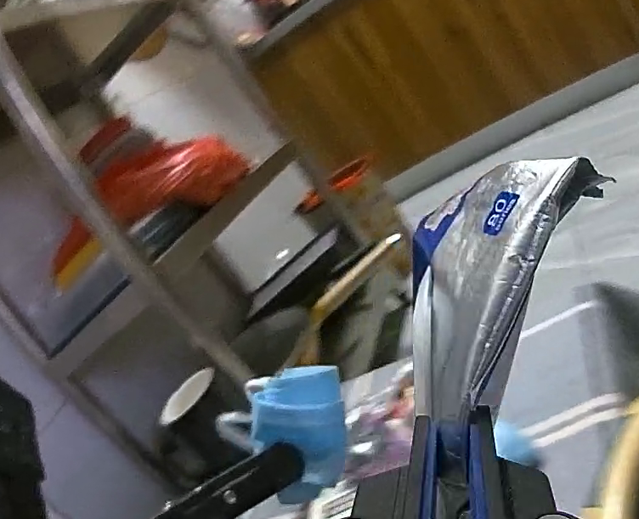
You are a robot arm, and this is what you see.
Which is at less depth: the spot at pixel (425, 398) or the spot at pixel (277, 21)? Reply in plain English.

Of the spot at pixel (425, 398) and the spot at pixel (277, 21), the camera is closer to the spot at pixel (425, 398).

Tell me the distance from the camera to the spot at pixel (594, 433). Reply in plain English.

From where the picture was taken, the spot at pixel (594, 433) is about 29.5 centimeters away.

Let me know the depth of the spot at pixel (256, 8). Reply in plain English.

From the viewpoint of this photo, the spot at pixel (256, 8) is 184.5 centimeters away.

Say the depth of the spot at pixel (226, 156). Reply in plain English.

The spot at pixel (226, 156) sits 79.7 centimeters from the camera.

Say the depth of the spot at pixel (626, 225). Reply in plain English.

Measured from the camera, the spot at pixel (626, 225) is 86.1 centimeters away.

